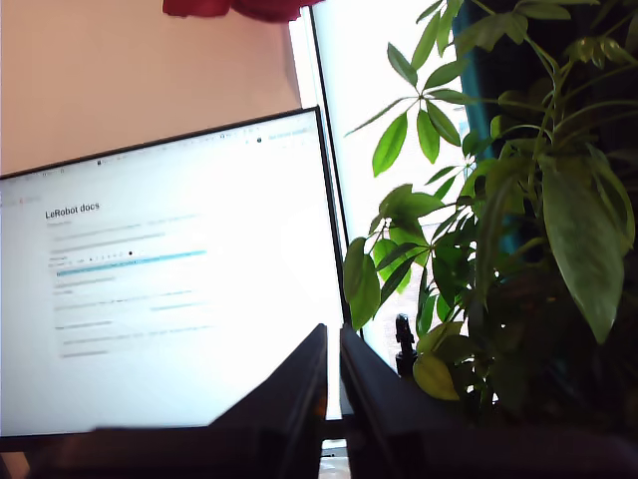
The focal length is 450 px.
<question>I want to know how far the surface at column 328, row 187 is from the camera.</question>
<answer>Looks like 0.448 meters.</answer>
<question>i need the depth for the surface at column 357, row 408</question>
<answer>Estimated at 0.094 meters.</answer>
<question>Estimate the true distance between the surface at column 431, row 242 and the surface at column 421, row 165.</question>
<answer>Around 0.108 meters, point to point.</answer>
<question>Depth of the surface at column 421, row 165 from the viewer?</question>
<answer>Close to 0.563 meters.</answer>
<question>What depth would a depth sensor at the camera report for the surface at column 24, row 382?</question>
<answer>It's about 0.528 meters away.</answer>
